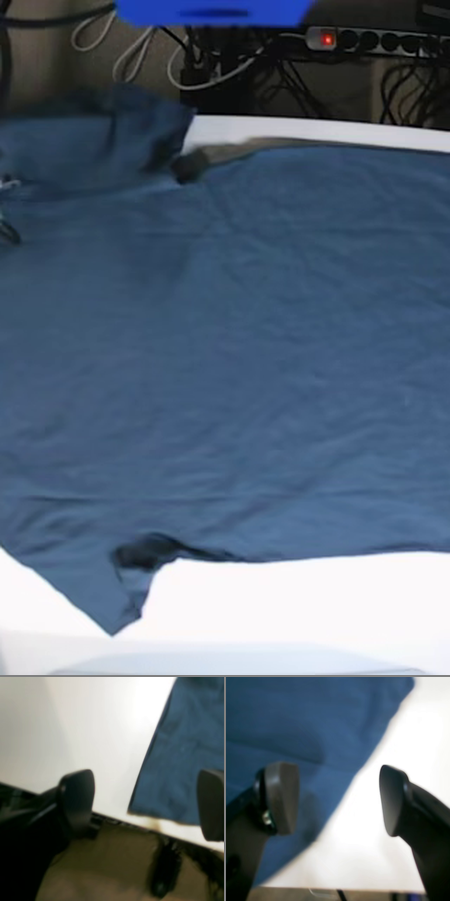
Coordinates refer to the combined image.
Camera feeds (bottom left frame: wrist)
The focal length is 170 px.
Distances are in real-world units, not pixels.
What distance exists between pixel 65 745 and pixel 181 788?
0.129m

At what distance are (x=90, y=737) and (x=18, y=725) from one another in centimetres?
7.0

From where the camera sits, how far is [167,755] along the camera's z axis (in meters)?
0.176

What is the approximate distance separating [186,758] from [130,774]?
64mm

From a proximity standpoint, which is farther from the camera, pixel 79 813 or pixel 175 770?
pixel 175 770

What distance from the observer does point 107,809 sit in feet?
0.595

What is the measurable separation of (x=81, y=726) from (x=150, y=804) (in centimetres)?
10.7

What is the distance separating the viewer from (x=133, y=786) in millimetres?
179

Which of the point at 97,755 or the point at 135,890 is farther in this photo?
the point at 135,890

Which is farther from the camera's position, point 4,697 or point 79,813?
point 4,697

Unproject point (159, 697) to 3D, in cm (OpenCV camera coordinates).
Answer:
(5.2, -9.9, 17.6)

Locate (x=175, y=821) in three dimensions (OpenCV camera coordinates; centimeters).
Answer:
(6.9, 3.6, 17.5)

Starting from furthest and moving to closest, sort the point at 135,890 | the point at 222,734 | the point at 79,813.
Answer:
the point at 135,890, the point at 222,734, the point at 79,813

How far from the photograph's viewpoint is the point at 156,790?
17.7 cm

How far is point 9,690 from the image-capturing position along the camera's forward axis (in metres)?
0.189

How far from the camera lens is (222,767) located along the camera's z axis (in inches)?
6.74

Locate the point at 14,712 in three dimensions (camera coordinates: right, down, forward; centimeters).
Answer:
(-9.3, -7.5, 18.9)

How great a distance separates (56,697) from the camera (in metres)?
0.185

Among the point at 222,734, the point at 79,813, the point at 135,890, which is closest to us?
the point at 79,813

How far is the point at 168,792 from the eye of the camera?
17.6cm

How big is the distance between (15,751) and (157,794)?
148 mm

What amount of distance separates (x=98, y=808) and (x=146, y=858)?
820mm

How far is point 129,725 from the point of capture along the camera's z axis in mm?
179
